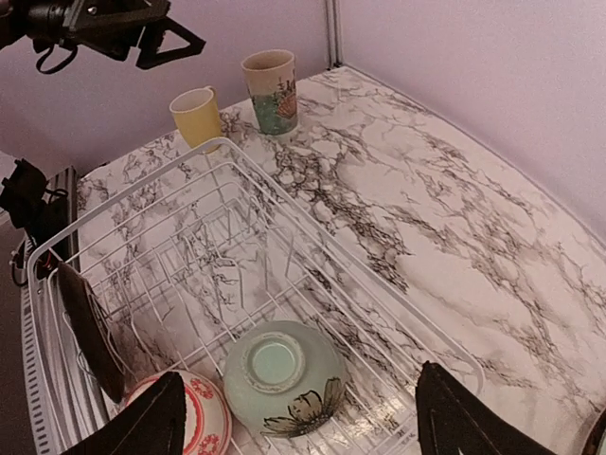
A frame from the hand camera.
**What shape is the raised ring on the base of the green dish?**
Round, like a circle.

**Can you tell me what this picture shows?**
It shows a white wire rack holding some dishes on a marbled surface, with two cups standing behind it and dark gripper parts at the edges.

**What's the distance between the point at (195, 126) and the green bowl at (285, 374)?**
About 433 mm.

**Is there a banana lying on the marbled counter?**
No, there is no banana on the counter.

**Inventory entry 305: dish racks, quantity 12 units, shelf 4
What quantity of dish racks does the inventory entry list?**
12 units

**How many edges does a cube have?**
A cube has twelve edges.

